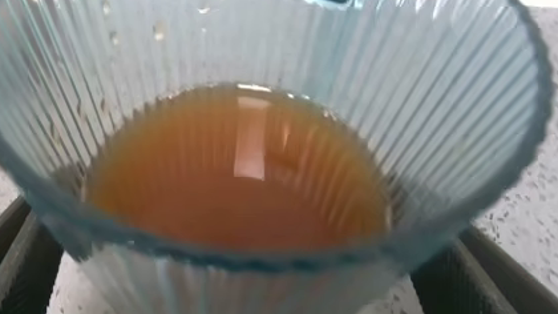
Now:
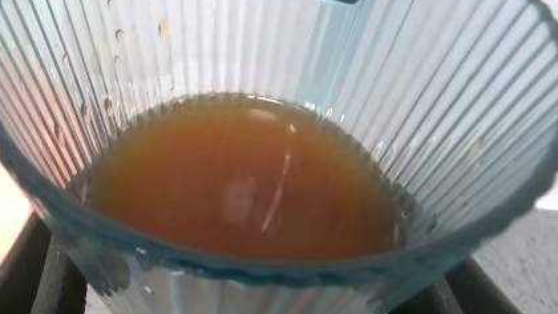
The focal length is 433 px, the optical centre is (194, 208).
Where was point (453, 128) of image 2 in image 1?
moved
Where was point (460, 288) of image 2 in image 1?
on the gripper
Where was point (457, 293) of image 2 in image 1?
on the gripper
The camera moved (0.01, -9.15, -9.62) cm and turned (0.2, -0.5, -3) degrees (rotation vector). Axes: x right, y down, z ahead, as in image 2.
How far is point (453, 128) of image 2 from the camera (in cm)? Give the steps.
In image 1: it moved, so can't triangulate
Depth by eye ≈ 9.6 cm
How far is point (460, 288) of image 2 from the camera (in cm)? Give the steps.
In image 1: it moves with the camera, so can't triangulate
Depth by eye ≈ 8.6 cm
